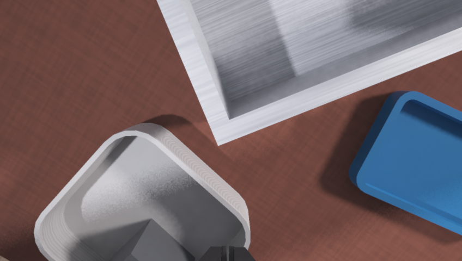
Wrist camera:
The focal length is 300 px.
Q1. In the wrist camera image, what side-to-side and up-down translation aligns the tool tip with the tray near column 414, row 159?
A1. 0.112 m right, then 0.009 m up.

Q2. In the wrist camera image, what side-to-side and up-down translation aligns the tool tip with point column 13, row 25?
A2. 0.125 m left, then 0.087 m up.

Q3. In the wrist camera image, what side-to-side and up-down translation aligns the tool tip with point column 167, row 68?
A3. 0.037 m left, then 0.063 m up.

Q4. Distance the end effector must still advance to come level with the tray near column 139, row 196?
A4. 0.082 m.

Q5. How far does the hand have to reach forward to get level with the tray near column 414, row 159?
A5. 0.082 m.

Q6. How far from the camera would you say point column 167, row 68 is?
A6. 0.174 m.

Q7. How far left/right must the TCP travel to sit in line with the tray near column 139, row 196?
A7. 0.056 m left.

Q8. hmm, point column 190, row 221... left of my hand or right?
A8. Left.

